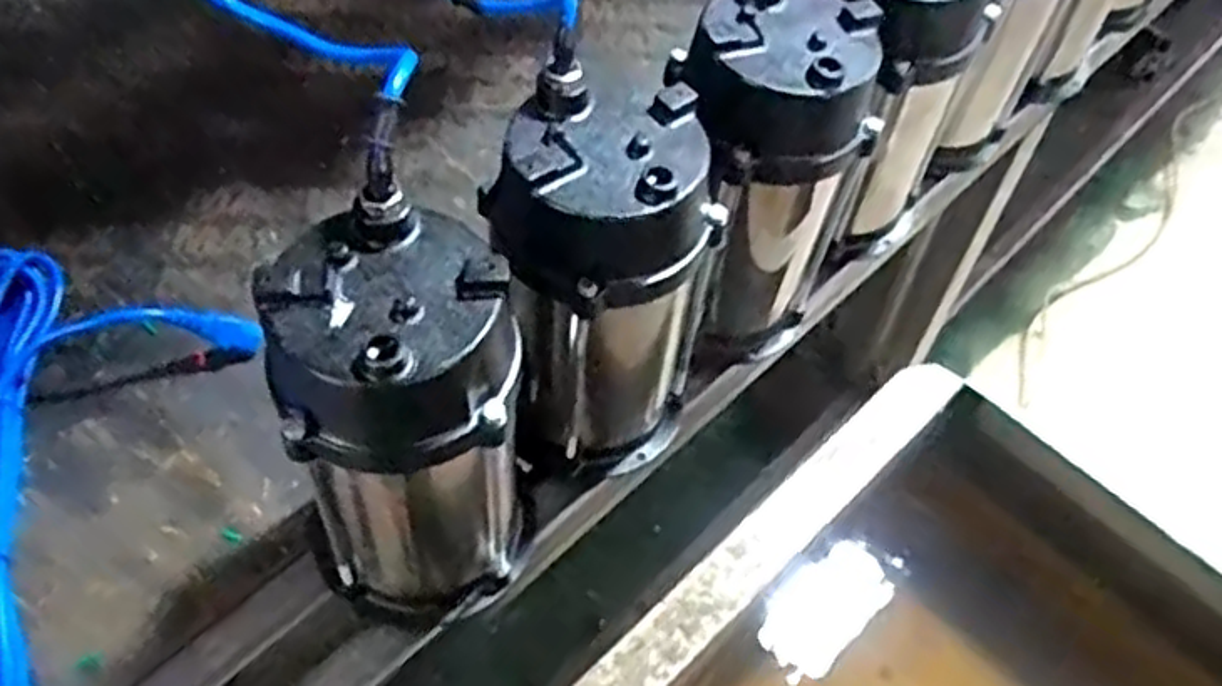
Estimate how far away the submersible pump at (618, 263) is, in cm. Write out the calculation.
Opposite edges: (678, 82), (586, 468)
Physical span ≈ 25.3 cm
Span in the image = sqrt((678 - 586)^2 + (468 - 82)^2) = 397 px
Focal length ≈ 980 px
Distance = focal length * physical span / span in the image = 980 * 25.3 / 397 = 62.5 cm
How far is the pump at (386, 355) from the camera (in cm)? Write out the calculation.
Opposite edges: (380, 100), (494, 581)
Physical span ≈ 28.2 cm
Span in the image = sqrt((494 - 380)^2 + (581 - 100)^2) = 494 px
Distance = focal length * physical span / span in the image = 980 * 28.2 / 494 = 55.9 cm
